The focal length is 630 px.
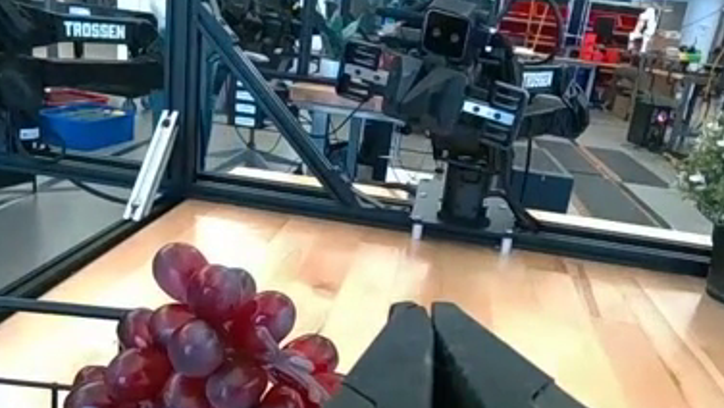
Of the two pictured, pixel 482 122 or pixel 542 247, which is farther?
pixel 542 247

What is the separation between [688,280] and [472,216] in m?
0.260

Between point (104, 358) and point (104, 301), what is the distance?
3.52 inches

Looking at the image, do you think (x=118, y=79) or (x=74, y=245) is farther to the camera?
(x=118, y=79)

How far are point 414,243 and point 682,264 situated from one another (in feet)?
1.053

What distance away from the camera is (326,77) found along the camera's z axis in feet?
7.203

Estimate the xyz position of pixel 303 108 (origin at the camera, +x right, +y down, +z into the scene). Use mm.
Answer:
(-195, -313, 2078)

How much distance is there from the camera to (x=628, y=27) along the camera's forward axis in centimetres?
517.1

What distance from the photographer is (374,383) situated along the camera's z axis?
0.075 meters

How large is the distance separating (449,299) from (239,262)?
210 millimetres

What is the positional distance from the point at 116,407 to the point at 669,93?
18.903 ft

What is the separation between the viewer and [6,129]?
2.656 ft

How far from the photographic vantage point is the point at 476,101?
2.001 feet

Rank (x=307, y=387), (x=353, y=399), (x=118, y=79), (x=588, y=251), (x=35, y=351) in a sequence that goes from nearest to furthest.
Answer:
(x=353, y=399) → (x=307, y=387) → (x=35, y=351) → (x=588, y=251) → (x=118, y=79)

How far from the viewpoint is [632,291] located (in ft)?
2.175

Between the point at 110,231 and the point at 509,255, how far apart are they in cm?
44.6

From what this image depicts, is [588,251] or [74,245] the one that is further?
[588,251]

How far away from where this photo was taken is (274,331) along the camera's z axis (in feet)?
0.646

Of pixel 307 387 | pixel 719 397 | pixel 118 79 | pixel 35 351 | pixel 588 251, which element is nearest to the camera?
pixel 307 387

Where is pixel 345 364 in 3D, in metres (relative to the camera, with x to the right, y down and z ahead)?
(-0.012, 0.119, 0.456)

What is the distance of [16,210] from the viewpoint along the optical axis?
3076 millimetres

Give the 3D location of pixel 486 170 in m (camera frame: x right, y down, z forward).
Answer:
(0.147, -0.039, 0.744)

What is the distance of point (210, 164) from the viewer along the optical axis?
112.7 centimetres
